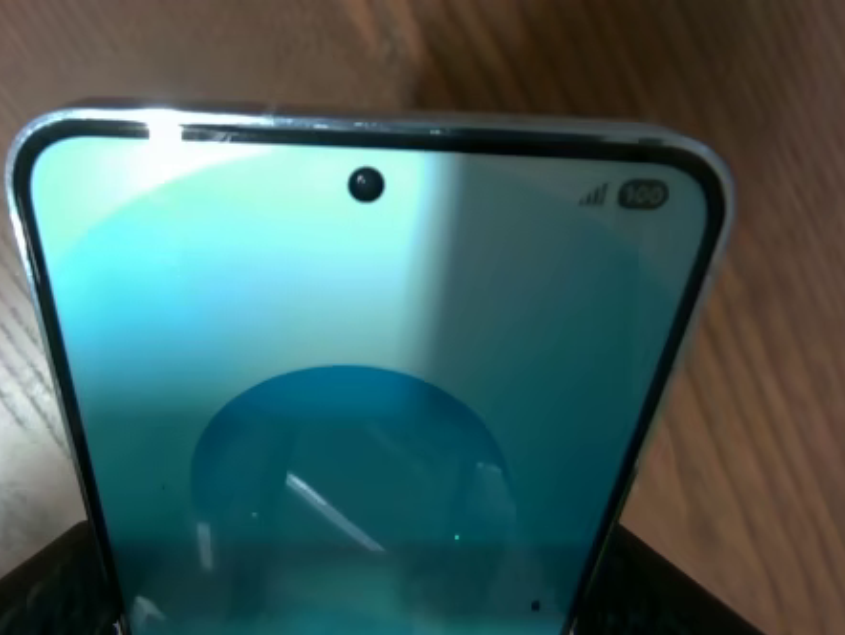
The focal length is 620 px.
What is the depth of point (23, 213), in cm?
6.5
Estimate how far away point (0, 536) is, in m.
0.235
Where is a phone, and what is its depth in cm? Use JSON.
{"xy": [368, 305], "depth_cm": 6.9}
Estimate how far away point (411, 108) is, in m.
0.213
